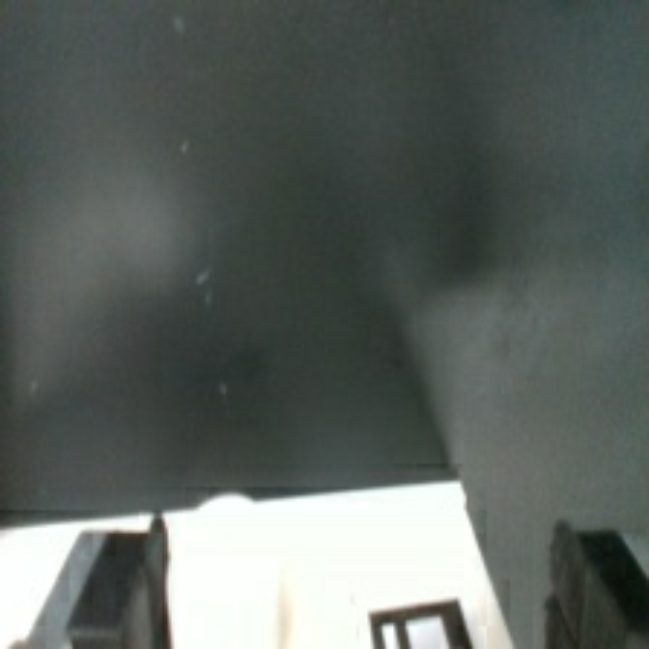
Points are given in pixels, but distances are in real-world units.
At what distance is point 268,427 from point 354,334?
0.077ft

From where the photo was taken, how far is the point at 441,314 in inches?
4.13

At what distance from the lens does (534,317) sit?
0.11 metres

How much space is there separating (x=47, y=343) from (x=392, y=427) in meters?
0.07

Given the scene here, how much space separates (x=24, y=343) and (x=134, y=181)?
3.0 cm

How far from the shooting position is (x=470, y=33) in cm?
9.0

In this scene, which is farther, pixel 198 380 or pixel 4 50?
pixel 198 380

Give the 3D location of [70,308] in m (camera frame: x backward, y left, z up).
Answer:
(-0.092, 0.052, 0.001)

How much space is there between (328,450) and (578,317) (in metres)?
0.06

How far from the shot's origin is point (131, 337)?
9.5 centimetres

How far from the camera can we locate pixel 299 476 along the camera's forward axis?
0.336 feet

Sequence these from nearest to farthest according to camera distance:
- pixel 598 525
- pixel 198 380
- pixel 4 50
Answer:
1. pixel 4 50
2. pixel 198 380
3. pixel 598 525

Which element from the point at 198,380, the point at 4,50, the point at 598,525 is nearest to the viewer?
the point at 4,50

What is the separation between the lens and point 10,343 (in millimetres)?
92

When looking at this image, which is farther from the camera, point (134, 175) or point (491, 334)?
point (491, 334)

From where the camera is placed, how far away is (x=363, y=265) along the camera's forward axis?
3.89 inches

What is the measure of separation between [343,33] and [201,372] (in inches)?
1.95

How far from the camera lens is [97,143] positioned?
0.09 metres

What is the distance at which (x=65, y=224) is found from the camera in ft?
0.29

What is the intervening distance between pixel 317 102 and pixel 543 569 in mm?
99

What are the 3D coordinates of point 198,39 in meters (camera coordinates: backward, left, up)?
(-0.083, 0.024, 0.029)

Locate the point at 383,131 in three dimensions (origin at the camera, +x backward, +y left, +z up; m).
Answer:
(-0.092, -0.011, 0.021)
